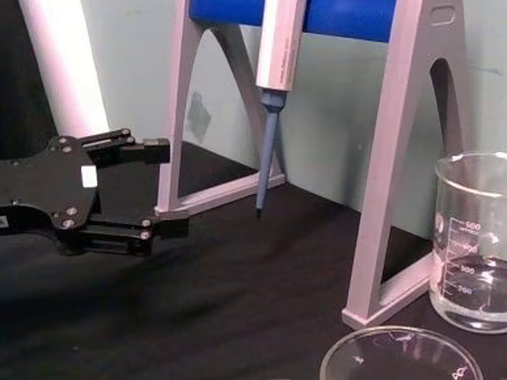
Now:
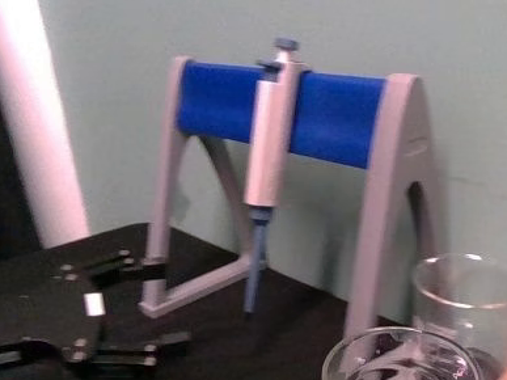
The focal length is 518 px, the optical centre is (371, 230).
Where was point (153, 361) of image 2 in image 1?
[148, 235]
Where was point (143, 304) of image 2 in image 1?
[156, 208]
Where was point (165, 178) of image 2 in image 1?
[177, 74]
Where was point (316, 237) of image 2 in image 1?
[337, 147]
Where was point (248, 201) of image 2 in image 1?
[259, 84]
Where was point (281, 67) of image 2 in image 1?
out of view
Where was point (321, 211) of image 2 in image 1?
[343, 117]
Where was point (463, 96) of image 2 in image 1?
out of view
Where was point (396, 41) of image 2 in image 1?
out of view
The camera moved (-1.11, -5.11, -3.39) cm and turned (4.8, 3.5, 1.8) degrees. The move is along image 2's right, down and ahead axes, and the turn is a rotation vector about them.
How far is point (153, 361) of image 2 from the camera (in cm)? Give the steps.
Same point in image 1: (148, 235)
Lens distortion: small
Without the rotation = (148, 235) rotated by (-4.8, -3.5, -1.8) degrees = (109, 287)
Shift in y = 287 - 361 = -74 px
Pixels from centre = 287 - 230 = 57 px
Depth = (focal length * move down - pixels from centre * move ahead) / shift = (518 * (-5.11) - 57 * (-3.39)) / (-74) = (-2646.98 - (-193.23)) / (-74) = -2453.75 / (-74) = 33.2 cm
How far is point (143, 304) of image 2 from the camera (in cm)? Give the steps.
Same point in image 1: (156, 208)
Lens distortion: small
Without the rotation = (156, 208) rotated by (-4.8, -3.5, -1.8) degrees = (118, 259)
Shift in y = 259 - 304 = -45 px
Pixels from centre = 259 - 230 = 29 px
Depth = (focal length * move down - pixels from centre * move ahead) / shift = (518 * (-5.11) - 29 * (-3.39)) / (-45) = (-2646.98 - (-98.31)) / (-45) = -2548.67 / (-45) = 56.6 cm
